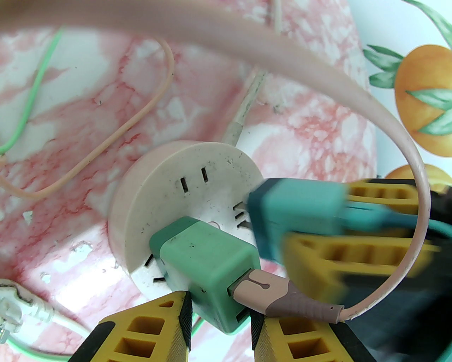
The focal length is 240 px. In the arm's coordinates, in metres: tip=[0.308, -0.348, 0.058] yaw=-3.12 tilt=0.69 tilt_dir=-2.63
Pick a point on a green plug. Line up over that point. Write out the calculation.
Green plug: pixel (208, 258)
Going straight down, the gripper lands at: (206, 292)
Offset right in the picture: about -0.004 m
Offset up in the picture: about 0.020 m
Picture right, in the arm's axes = (cos(yaw), sin(yaw)) = (cos(-3.12), sin(-3.12)) = (-1.000, -0.022)
Picture up, in the arm's axes = (-sin(yaw), cos(yaw)) = (0.022, -1.000)
Move = offset right * picture right + offset up * picture up = -0.004 * (-1.000, -0.022) + 0.020 * (0.022, -1.000) = (0.004, -0.020) m
Goal = tip + move = (0.308, -0.348) + (0.004, -0.020) = (0.312, -0.368) m
Length of the move = sqrt(0.004^2 + (-0.020)^2) = 0.02040 m
Lined up to begin with (within 0.02 m)? 0.02040 >= 0.02, so no
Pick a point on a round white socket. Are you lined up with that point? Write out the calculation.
Round white socket: pixel (208, 159)
Going straight down, the gripper lands at: (206, 292)
Offset right in the picture: about 0.021 m
Offset up in the picture: about 0.052 m
Picture right, in the arm's axes = (cos(yaw), sin(yaw)) = (cos(-3.12), sin(-3.12)) = (-1.000, -0.022)
Picture up, in the arm's axes = (-sin(yaw), cos(yaw)) = (0.022, -1.000)
Move = offset right * picture right + offset up * picture up = 0.021 * (-1.000, -0.022) + 0.052 * (0.022, -1.000) = (-0.020, -0.052) m
Goal = tip + move = (0.308, -0.348) + (-0.020, -0.052) = (0.288, -0.400) m
Length of the move = sqrt((-0.020)^2 + (-0.052)^2) = 0.056 m
Lined up (within 0.02 m)? 0.056 >= 0.02, so no
